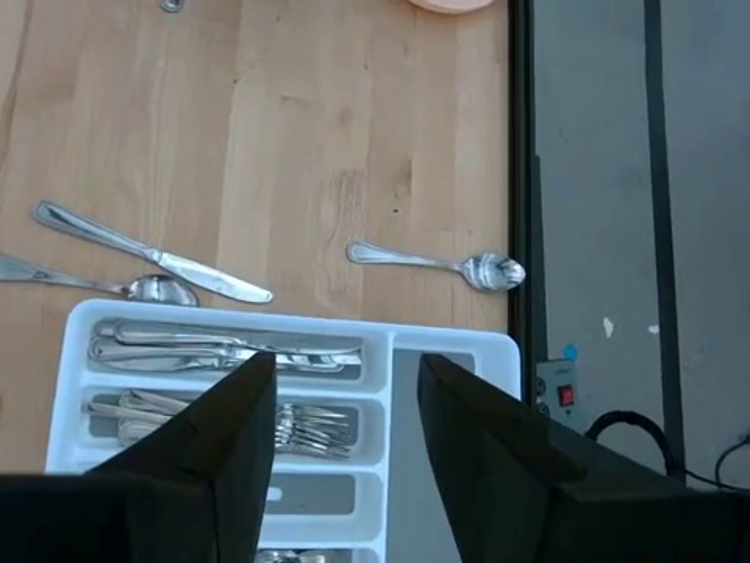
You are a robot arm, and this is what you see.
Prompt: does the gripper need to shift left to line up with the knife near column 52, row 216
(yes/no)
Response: Yes.

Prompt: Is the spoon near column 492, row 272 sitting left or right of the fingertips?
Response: right

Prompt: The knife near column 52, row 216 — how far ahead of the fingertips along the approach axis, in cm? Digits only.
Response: 32.7

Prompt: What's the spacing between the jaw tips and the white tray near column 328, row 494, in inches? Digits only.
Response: 14.8

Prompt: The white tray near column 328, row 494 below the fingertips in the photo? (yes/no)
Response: Yes.

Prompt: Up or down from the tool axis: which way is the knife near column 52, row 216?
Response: down

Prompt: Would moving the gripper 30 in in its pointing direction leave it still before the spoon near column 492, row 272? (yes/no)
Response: No.

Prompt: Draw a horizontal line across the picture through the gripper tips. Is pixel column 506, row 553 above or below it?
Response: Below.

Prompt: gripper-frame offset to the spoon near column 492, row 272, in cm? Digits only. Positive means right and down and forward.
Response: (17.8, 11.0, 37.6)

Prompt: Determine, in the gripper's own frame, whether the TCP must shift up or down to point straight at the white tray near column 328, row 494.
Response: down

